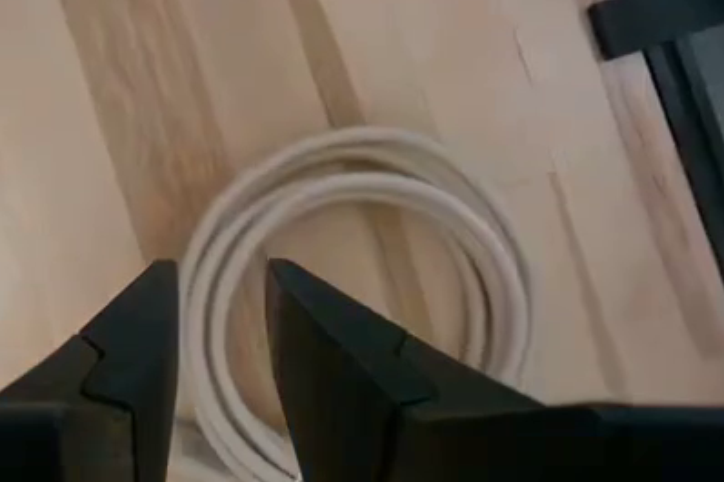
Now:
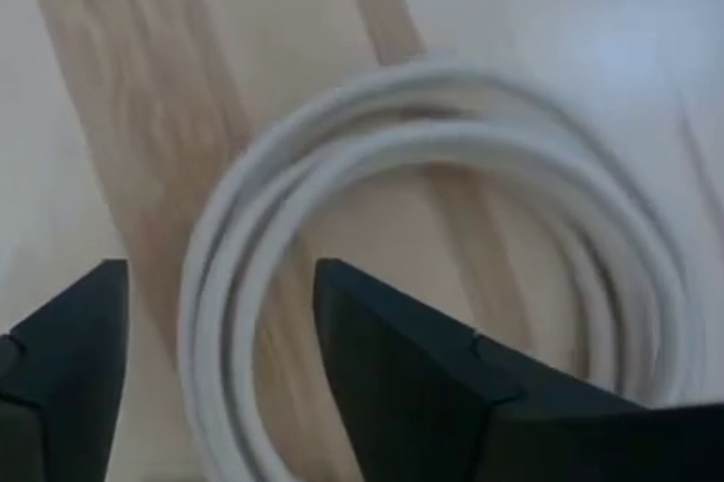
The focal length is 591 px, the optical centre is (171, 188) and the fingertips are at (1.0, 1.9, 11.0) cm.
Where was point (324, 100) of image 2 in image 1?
[285, 157]
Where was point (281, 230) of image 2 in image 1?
[250, 244]
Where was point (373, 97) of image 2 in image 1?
[325, 151]
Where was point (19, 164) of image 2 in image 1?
[69, 190]
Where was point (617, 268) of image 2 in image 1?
[491, 284]
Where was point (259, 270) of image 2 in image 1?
[233, 271]
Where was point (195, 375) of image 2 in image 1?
[189, 343]
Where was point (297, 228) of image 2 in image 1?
[261, 243]
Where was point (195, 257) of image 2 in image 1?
[190, 259]
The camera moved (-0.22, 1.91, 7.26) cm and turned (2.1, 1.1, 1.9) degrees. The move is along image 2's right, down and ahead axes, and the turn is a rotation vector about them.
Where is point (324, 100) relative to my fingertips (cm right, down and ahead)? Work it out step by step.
In image 1: (285, 157)
Lens distortion: small
Corrected for the turn = (285, 157) rotated by (-2.1, -1.1, -1.9) degrees = (272, 175)
Shift in y = 175 − 100 = 75 px
Pixels from centre = 175 − 188 = -13 px
Depth = (focal length × move down − pixels from centre × move ahead) ÷ shift = (591 × 1.91 − (-13) × 7.26) ÷ 75 = (1128.81 − (-94.38)) ÷ 75 = 1223.19 ÷ 75 = 16.3 cm
Right of the camera = (x − centre x) × depth ÷ focal length = (324 − 171) × 16.3 ÷ 591 = 4.2 cm
Down from the camera = (y − centre y) × depth ÷ focal length = (100 − 188) × 16.3 ÷ 591 = -2.4 cm
Offset = (right, down, depth) − fingertips = (4.2, -2.4, 16.3) − (1.0, 1.9, 11.0) = (3.2, -4.3, 5.3) cm
Between the fingers? no
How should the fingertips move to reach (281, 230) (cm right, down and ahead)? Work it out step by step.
In image 1: (250, 244)
Lens distortion: small
Corrected for the turn = (250, 244) rotated by (-2.1, -1.1, -1.9) degrees = (241, 263)
Shift in x = 241 − 281 = -40 px
Pixels from centre = 241 − 171 = 70 px
Depth = (focal length × move right − pixels from centre × move ahead) ÷ shift = (591 × (-0.22) − 70 × 7.26) ÷ (-40) = (-130.02 − 508.2) ÷ (-40) = -638.22 ÷ (-40) = 16.0 cm
Right of the camera = (x − centre x) × depth ÷ focal length = (281 − 171) × 16.0 ÷ 591 = 3.0 cm
Down from the camera = (y − centre y) × depth ÷ focal length = (230 − 188) × 16.0 ÷ 591 = 1.1 cm
Offset = (right, down, depth) − fingertips = (3.0, 1.1, 16.0) − (1.0, 1.9, 11.0) = (2.0, -0.8, 5.0) cm
Between the fingers? no
